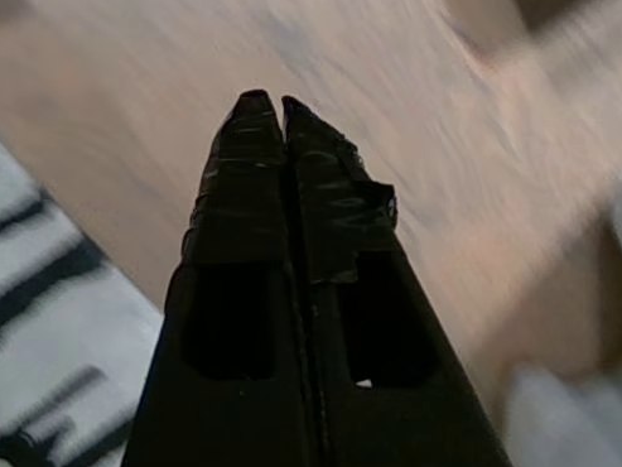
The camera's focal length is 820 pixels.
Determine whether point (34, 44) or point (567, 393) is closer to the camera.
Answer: Point (34, 44)
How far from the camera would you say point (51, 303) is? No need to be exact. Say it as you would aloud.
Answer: Sixty-nine centimetres
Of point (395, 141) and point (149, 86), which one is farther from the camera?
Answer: Point (395, 141)
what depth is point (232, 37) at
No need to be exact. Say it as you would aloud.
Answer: Sixty-three centimetres
